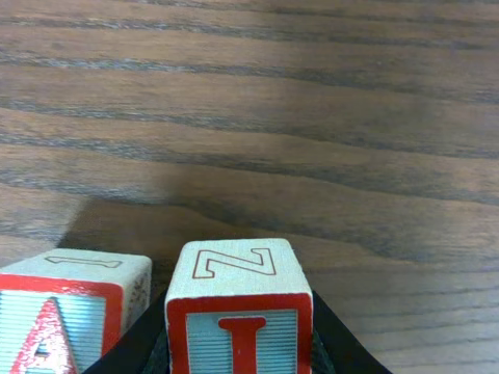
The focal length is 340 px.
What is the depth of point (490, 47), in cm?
10.8
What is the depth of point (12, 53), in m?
0.10
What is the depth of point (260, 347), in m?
0.07
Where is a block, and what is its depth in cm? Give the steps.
Position in the image: (238, 297)
Opposite edges: (165, 306), (312, 306)
Size in the image = 312 − 165 = 147 px
Physical size ≈ 3.0 cm
Depth = focal length × physical size / size in the image = 340 × 3.0 / 147 = 6.9 cm
